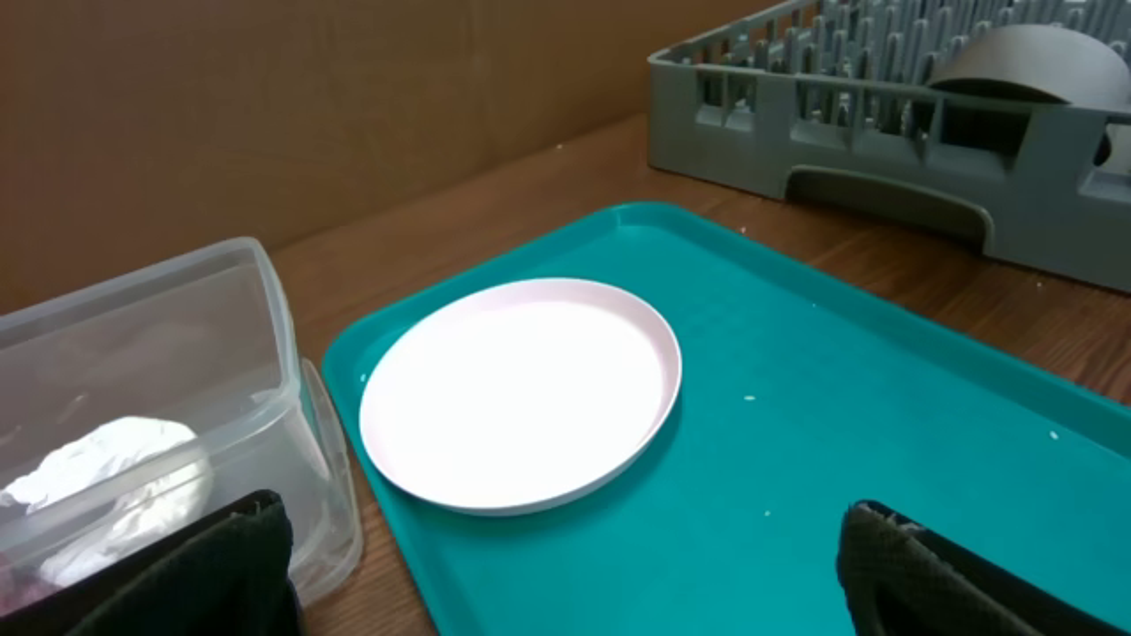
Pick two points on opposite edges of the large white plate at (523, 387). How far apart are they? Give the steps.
Actual size ≈ 18.4 cm
Edge pixels: (366, 449), (677, 345)
Size in pixels = √((677 - 366)² + (449 - 345)²) = 328 px
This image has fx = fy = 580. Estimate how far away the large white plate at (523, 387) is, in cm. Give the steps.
Distance from the camera = focal length × actual size / size in pixels = 580 × 18.4 / 328 = 32.5 cm
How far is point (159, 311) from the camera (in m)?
0.34
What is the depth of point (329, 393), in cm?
37.0
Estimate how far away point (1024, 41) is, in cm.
36.1
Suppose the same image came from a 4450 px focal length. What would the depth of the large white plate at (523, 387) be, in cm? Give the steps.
Distance from the camera = focal length × actual size / size in pixels = 4450 × 18.4 / 328 = 249.6 cm
